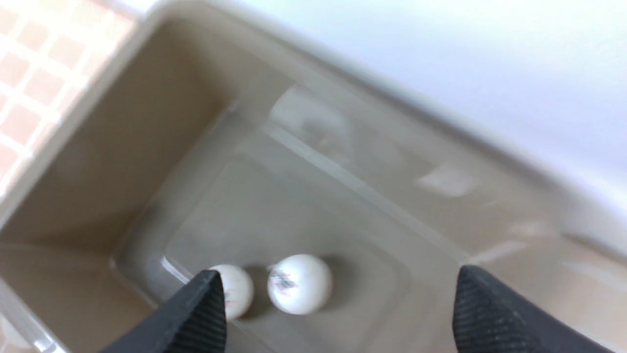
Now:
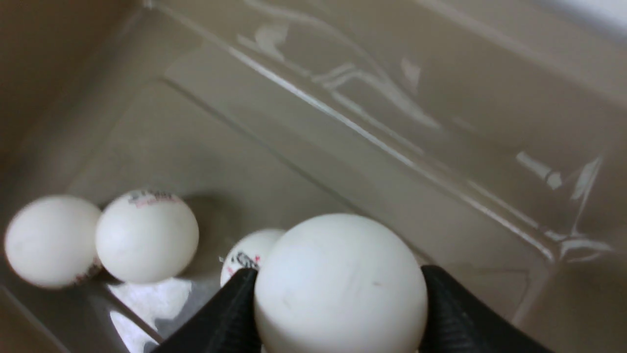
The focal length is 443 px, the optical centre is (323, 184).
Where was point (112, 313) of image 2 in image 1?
hidden
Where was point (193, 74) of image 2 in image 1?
[259, 152]
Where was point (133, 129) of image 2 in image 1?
[222, 187]
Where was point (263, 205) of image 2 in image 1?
[303, 234]
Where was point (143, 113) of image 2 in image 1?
[228, 177]
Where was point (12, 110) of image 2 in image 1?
[148, 176]
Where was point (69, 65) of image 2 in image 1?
[182, 147]
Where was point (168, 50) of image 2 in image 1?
[243, 138]
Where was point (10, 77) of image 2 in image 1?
[149, 156]
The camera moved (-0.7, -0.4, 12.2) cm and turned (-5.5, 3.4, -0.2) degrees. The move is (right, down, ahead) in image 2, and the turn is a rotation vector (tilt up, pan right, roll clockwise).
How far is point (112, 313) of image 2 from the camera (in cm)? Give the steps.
In image 1: hidden, so can't triangulate
Depth by eye ≈ 20.1 cm
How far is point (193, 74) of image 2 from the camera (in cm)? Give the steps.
In image 1: (259, 152)
Lens distortion: small
Corrected for the turn = (259, 152) rotated by (5.5, -3.4, 0.2) degrees = (231, 108)
Disparity in x = 231 − 193 = 38 px
Pixels from centre = 231 − 323 = -92 px
Depth = (focal length × move right − pixels from centre × move ahead) / disparity = (443 × (-0.7) − (-92) × 12.2) / 38 = (-310.1 − (-1122.4)) / 38 = 812.3 / 38 = 21.4 cm
